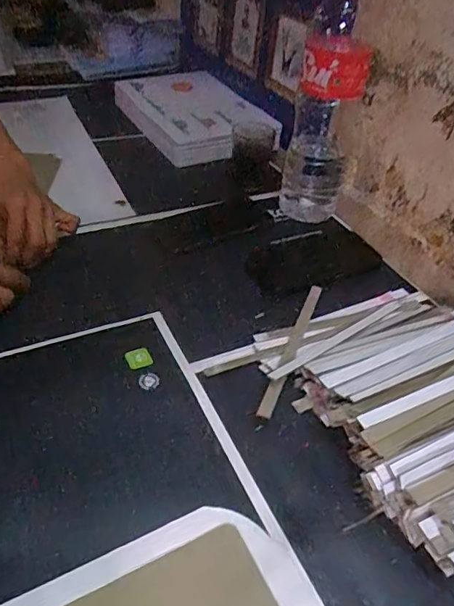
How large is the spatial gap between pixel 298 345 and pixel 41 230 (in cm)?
33.8

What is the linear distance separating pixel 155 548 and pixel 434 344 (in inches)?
12.65

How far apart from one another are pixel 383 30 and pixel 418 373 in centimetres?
47.6

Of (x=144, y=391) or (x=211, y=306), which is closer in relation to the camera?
(x=144, y=391)

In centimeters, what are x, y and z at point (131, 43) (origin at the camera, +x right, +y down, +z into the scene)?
(-19.0, -51.9, 95.7)

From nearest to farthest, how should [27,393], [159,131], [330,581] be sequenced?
[330,581] → [27,393] → [159,131]

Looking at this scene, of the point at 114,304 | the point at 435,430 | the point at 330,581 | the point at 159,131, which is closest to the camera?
the point at 330,581

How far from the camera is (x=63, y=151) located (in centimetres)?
97.4

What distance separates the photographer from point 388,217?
0.735 m

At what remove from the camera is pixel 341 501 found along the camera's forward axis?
41.2 cm

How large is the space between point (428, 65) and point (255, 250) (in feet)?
1.086

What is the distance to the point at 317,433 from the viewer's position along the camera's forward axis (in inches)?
18.11

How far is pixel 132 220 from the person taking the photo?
0.703 meters

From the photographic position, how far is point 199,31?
39.38 inches

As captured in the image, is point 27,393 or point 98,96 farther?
point 98,96

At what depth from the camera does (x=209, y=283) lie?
0.750 m

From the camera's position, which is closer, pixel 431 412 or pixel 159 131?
pixel 431 412

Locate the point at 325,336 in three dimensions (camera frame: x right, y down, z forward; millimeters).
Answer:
(105, 36, 532)

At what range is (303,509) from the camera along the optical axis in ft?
1.347

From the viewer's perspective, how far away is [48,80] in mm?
995

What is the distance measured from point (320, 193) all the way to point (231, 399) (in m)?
0.369

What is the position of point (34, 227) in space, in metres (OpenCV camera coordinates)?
(-0.233, -0.092, 0.587)

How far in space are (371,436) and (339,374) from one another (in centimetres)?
7.5
